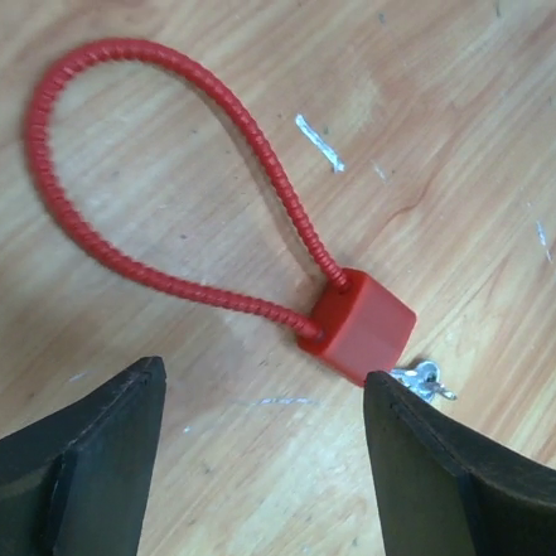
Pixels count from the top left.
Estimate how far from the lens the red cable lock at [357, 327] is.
18.2 cm
